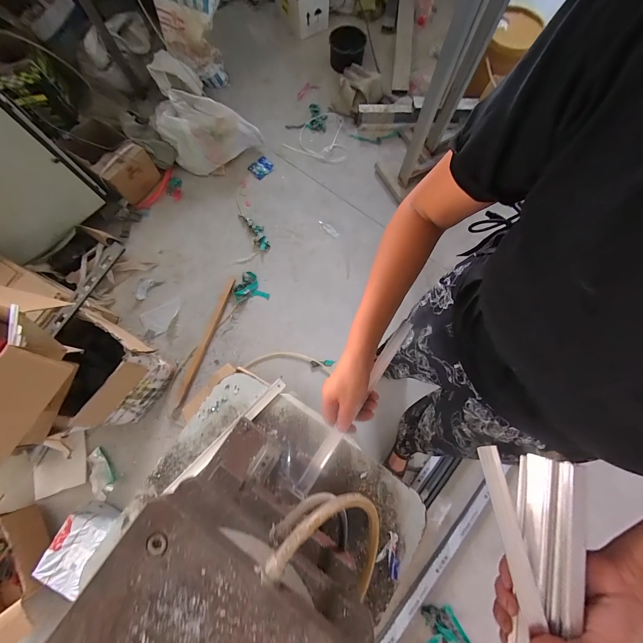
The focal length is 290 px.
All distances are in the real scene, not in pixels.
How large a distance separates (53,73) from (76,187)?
0.814 meters

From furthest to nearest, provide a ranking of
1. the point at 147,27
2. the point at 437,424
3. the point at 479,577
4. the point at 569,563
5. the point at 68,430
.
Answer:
the point at 147,27 > the point at 479,577 > the point at 68,430 > the point at 437,424 > the point at 569,563

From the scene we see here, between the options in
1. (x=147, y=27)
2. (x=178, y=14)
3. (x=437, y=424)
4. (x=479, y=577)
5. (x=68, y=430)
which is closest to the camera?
(x=437, y=424)

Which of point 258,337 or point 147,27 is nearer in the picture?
point 258,337

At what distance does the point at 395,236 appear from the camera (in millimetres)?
376

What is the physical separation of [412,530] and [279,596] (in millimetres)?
327

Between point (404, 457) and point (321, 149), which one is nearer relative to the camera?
point (404, 457)

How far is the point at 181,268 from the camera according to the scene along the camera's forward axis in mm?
1557

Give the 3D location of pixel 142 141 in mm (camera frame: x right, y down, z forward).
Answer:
(-942, -947, 1515)

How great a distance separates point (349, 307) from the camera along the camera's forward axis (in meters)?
1.513

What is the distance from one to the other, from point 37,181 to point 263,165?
1039 millimetres

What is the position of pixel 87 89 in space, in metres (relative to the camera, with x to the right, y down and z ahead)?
(-1.321, -1.308, 1.627)

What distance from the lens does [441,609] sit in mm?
1134

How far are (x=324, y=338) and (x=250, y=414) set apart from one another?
1.004 metres

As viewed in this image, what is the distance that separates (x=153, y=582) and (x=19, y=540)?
145.4 cm

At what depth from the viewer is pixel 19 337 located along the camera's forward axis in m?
0.758

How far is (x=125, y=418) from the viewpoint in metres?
1.255

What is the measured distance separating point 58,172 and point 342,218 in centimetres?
129.9

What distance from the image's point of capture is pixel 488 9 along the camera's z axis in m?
1.008

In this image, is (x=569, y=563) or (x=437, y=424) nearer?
(x=569, y=563)

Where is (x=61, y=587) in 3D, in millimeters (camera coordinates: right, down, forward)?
(-924, 947, 1025)

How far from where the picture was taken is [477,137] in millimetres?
256

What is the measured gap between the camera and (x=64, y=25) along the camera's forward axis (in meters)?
1.631
